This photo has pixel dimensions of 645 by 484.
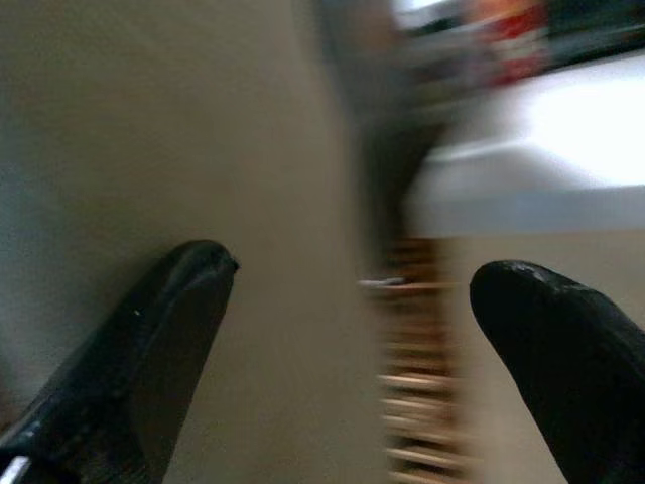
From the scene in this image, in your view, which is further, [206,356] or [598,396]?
[206,356]

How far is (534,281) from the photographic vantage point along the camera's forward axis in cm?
8.1

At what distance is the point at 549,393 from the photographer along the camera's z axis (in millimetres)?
76

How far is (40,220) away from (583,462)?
101mm

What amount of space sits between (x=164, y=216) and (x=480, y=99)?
924 mm

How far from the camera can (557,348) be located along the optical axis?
0.073m

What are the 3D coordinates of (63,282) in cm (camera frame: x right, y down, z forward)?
(-4.7, 0.8, 7.4)

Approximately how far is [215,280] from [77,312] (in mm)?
26

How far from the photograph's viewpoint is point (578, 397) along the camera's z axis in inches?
2.65

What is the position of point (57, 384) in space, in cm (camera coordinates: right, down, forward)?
(-3.6, 2.0, 5.6)

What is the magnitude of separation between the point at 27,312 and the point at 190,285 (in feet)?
0.090

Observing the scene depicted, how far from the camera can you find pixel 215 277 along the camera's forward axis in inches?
3.50

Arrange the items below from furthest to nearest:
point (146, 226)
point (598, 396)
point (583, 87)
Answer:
1. point (583, 87)
2. point (146, 226)
3. point (598, 396)

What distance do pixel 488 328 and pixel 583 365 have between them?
0.107 ft

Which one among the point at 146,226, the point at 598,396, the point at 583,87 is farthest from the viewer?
the point at 583,87

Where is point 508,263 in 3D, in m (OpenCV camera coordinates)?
(0.041, 0.006, 0.092)

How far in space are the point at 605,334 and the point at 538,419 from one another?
0.088ft

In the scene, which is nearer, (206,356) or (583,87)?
(206,356)

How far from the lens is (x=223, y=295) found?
9.6 centimetres

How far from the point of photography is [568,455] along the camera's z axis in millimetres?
71

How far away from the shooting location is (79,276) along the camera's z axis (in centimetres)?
7.6

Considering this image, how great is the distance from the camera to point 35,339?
0.234 ft
